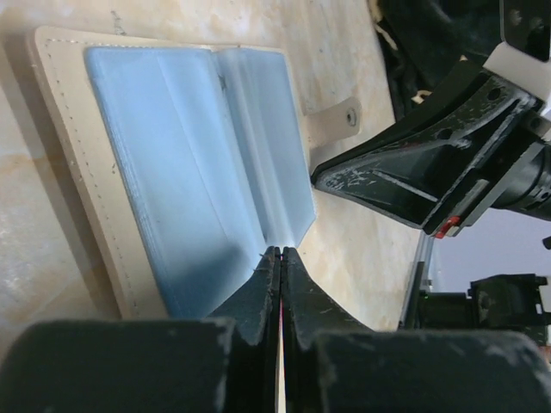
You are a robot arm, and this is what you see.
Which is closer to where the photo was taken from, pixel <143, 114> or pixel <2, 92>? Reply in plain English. Pixel <2, 92> is the nearer one.
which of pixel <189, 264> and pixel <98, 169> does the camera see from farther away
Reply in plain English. pixel <189, 264>
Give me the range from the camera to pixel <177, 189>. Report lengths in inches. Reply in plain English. It's roughly 5.1 in from the lens.
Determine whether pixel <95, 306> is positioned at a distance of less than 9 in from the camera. yep
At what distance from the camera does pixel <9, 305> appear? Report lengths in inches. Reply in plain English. It's about 3.4 in away.
